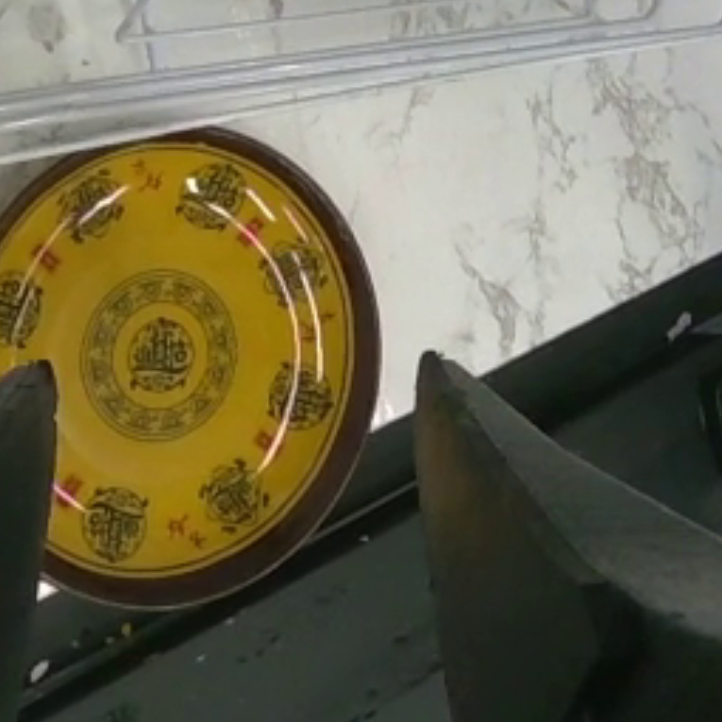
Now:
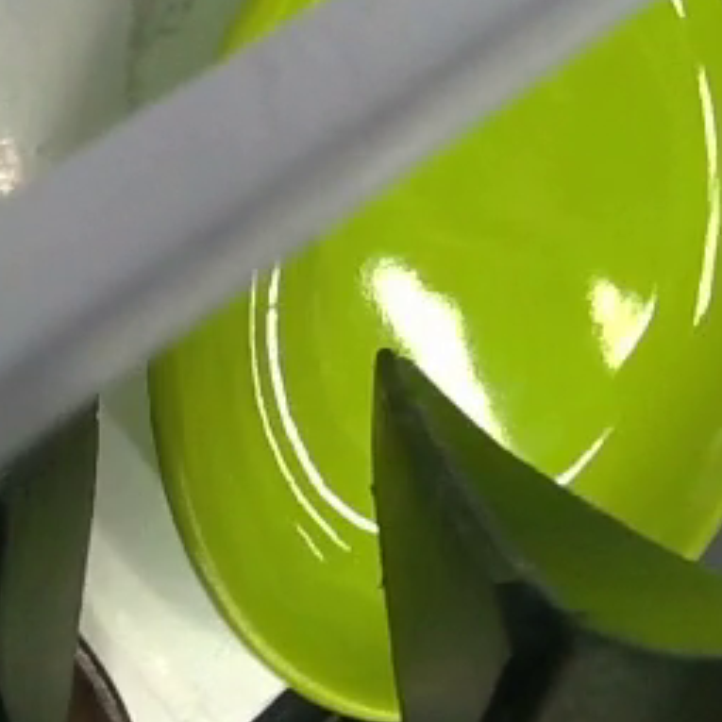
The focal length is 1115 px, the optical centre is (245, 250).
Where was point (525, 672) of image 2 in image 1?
on the gripper
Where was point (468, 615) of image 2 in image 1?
on the gripper
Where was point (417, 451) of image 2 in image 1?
on the gripper
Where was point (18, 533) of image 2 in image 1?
on the gripper
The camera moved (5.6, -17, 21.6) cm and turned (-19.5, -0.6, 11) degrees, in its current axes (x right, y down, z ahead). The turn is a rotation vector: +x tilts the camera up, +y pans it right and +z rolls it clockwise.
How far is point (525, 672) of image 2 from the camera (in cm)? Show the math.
Same point in image 1: it moves with the camera, so can't triangulate
Depth: about 7.0 cm
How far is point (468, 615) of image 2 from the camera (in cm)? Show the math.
Same point in image 1: it moves with the camera, so can't triangulate
Depth: about 8.8 cm
